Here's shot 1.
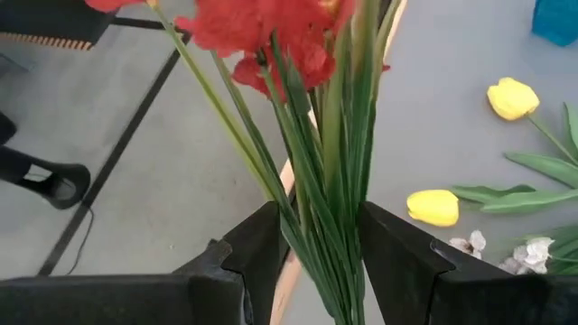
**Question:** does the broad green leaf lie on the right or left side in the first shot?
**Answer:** right

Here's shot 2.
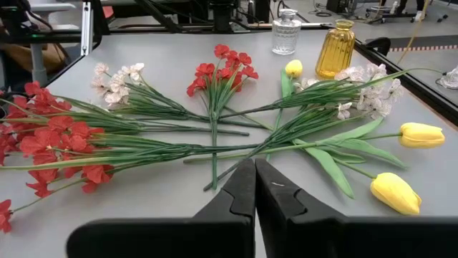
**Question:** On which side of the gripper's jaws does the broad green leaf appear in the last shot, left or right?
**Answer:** right

